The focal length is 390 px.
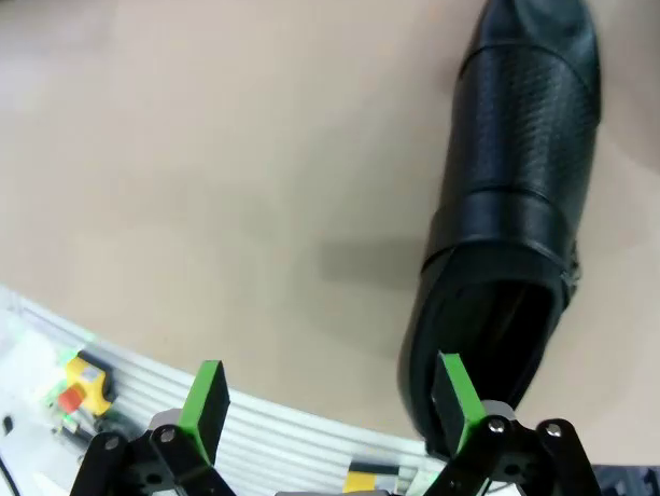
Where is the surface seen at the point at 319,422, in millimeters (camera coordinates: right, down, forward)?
(-14, 235, 494)

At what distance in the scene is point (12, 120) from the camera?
0.28 meters

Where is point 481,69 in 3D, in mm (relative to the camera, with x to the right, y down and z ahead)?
(72, -85, 164)

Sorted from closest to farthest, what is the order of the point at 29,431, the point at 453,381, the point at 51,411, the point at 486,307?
the point at 453,381, the point at 486,307, the point at 51,411, the point at 29,431

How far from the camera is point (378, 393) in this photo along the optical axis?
0.29 meters

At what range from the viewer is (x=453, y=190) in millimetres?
163

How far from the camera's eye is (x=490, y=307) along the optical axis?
0.16 m

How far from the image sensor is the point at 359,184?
0.24 metres

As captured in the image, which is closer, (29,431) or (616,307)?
(616,307)

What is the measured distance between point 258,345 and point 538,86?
25.7cm

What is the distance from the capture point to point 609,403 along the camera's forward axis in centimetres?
24.6

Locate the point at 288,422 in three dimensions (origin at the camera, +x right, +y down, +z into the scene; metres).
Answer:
(-0.059, 0.243, 0.508)

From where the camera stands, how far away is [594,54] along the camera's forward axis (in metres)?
0.16

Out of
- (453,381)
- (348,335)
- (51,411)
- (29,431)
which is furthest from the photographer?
(29,431)

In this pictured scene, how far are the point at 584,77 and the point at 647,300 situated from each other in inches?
6.68

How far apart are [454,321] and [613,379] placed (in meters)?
0.20

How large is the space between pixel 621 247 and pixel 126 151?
360 mm

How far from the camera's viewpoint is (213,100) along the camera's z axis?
238 mm

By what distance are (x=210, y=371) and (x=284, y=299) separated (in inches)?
6.05

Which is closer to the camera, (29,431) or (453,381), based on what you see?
(453,381)

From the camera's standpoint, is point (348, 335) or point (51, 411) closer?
point (348, 335)

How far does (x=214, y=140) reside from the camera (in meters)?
0.25

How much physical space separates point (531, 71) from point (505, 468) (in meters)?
0.16
